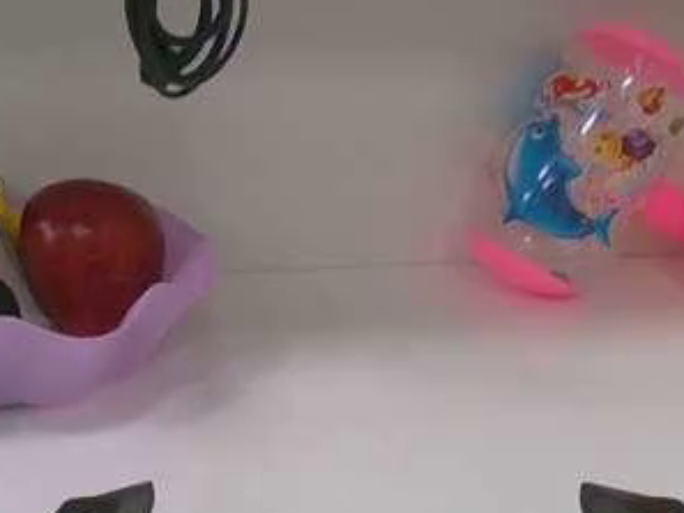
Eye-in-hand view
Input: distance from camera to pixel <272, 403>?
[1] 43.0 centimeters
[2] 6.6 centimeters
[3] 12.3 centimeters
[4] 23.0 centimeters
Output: 1
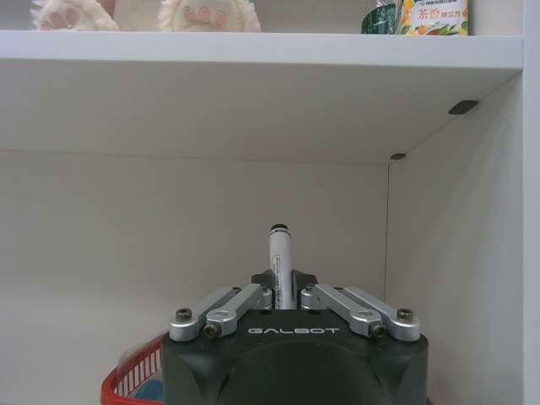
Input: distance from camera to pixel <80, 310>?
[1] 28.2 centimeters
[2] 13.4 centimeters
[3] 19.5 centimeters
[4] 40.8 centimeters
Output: 4
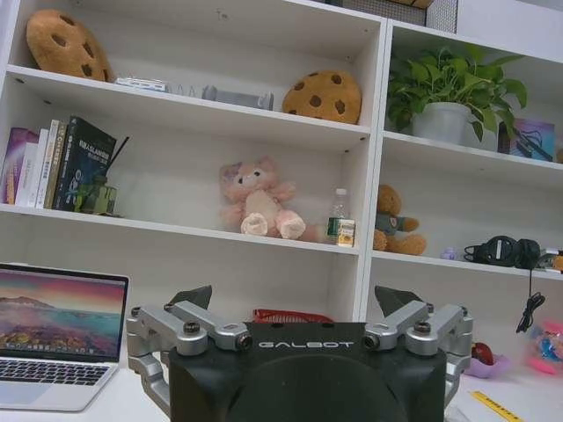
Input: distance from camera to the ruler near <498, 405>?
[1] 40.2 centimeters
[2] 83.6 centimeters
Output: 2
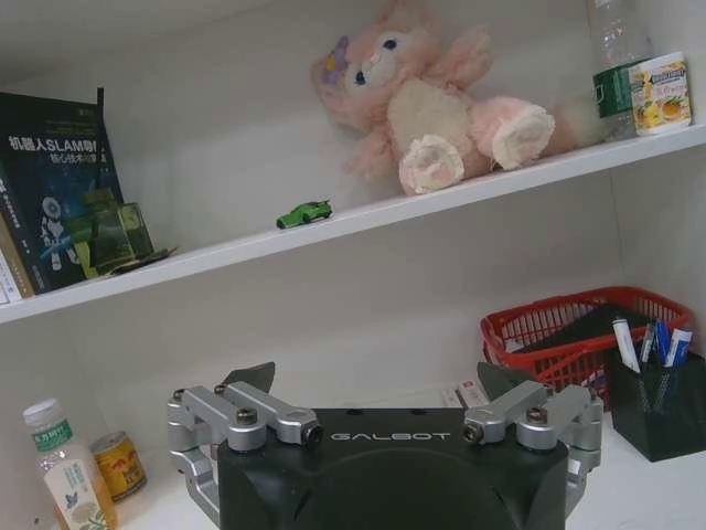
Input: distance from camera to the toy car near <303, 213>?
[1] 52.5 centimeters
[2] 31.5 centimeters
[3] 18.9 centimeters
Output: 1
